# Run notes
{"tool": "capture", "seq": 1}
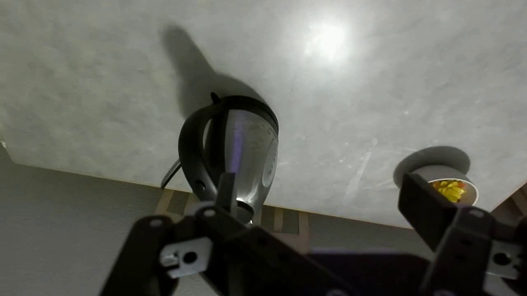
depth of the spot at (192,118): 0.45 metres.
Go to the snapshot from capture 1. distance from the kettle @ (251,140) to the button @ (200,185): 0.13 metres.
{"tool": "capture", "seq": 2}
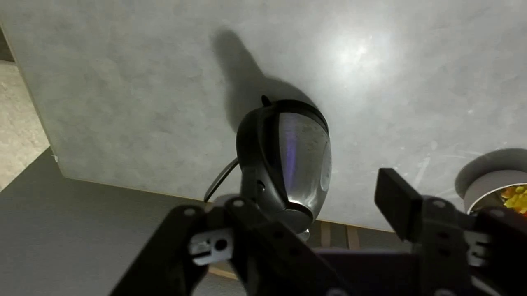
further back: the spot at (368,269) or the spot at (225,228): The spot at (225,228).
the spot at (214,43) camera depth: 0.51 metres.
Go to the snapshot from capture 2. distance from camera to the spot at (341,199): 0.71 metres.
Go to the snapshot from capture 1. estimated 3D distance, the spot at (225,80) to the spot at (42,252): 0.60 metres.
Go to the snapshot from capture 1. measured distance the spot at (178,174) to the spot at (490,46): 0.67 metres.
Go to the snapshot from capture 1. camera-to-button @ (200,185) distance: 0.42 metres.
